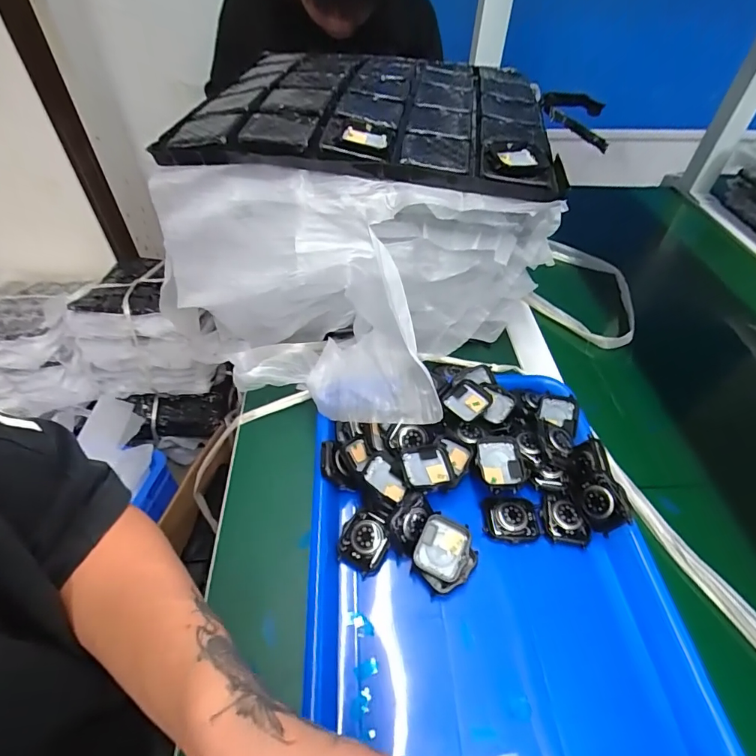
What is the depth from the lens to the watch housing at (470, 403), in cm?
41.6
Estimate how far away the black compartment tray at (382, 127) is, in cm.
44.1
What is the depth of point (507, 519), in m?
0.351
